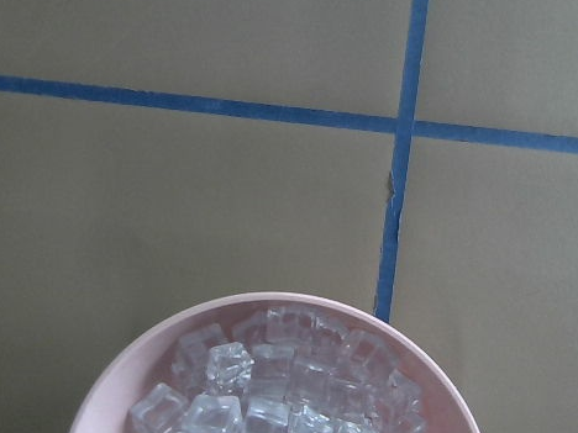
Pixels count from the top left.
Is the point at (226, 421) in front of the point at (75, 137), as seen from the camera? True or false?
True.

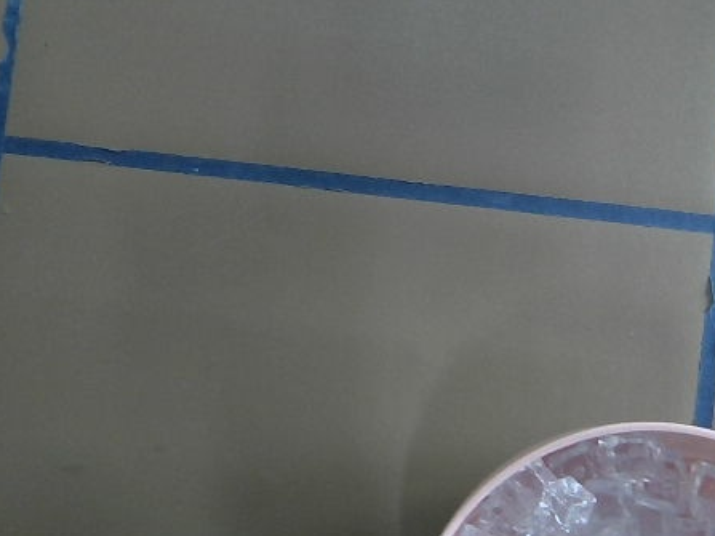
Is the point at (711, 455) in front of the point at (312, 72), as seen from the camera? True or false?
True.

